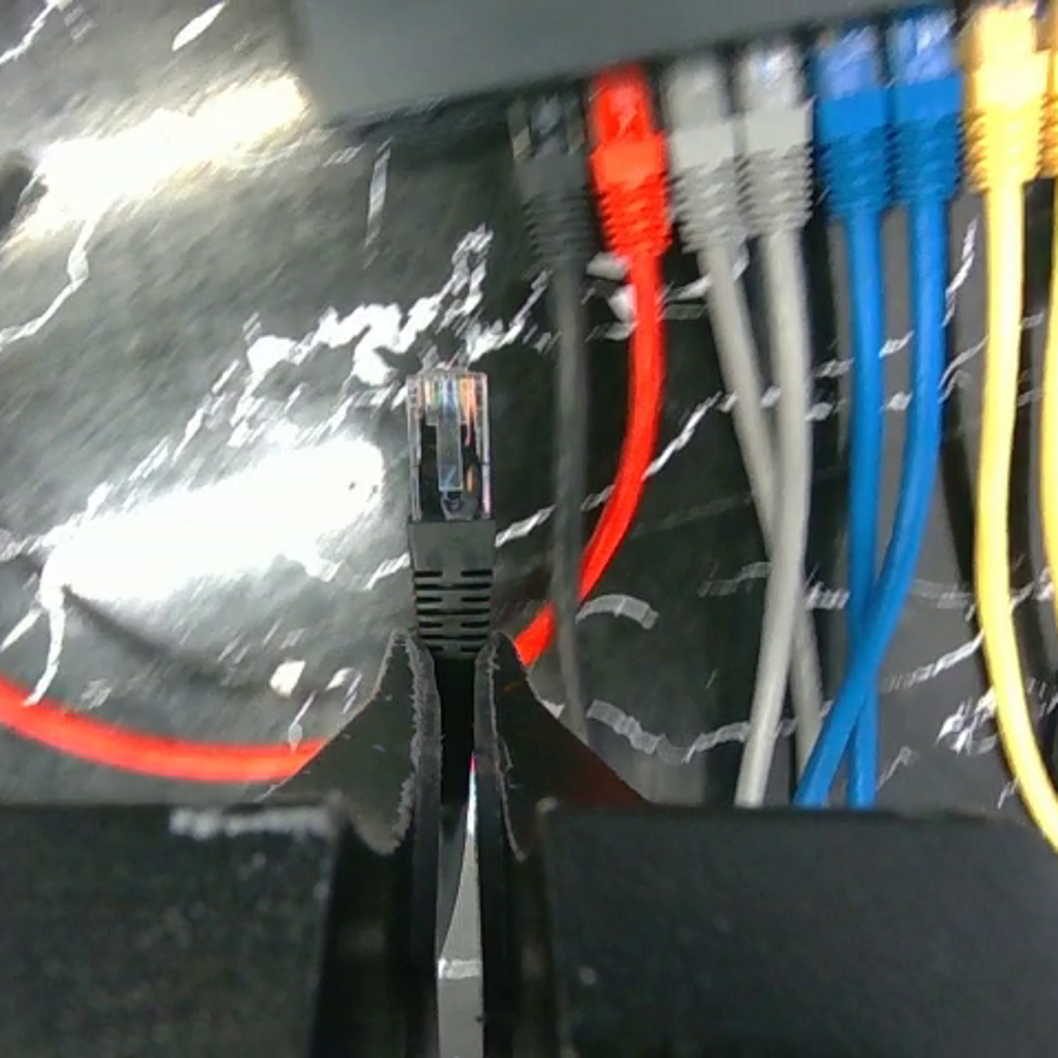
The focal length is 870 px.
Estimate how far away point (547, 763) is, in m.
0.089
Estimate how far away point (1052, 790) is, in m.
0.216
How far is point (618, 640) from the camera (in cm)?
20.7
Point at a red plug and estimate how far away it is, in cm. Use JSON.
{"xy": [629, 148], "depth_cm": 16.7}
